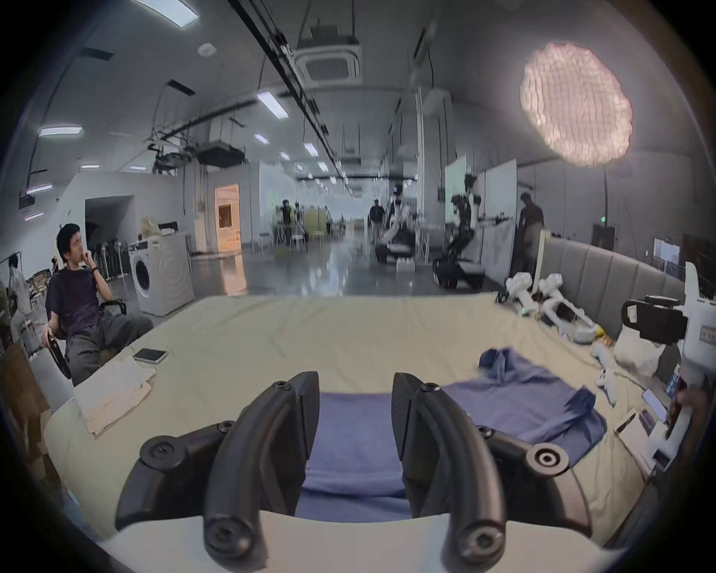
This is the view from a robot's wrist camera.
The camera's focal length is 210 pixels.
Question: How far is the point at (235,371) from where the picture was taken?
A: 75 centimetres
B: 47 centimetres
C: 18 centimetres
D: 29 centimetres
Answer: B

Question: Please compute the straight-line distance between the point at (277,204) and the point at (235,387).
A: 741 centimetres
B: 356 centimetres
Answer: A

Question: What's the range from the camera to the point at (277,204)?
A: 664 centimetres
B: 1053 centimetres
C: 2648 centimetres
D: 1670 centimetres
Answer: A

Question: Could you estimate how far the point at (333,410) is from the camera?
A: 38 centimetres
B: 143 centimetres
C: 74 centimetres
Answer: A

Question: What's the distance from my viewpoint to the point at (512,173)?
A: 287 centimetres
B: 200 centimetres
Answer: B

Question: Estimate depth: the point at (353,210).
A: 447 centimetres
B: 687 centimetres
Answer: B

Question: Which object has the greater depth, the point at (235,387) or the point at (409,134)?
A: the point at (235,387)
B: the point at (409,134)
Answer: B

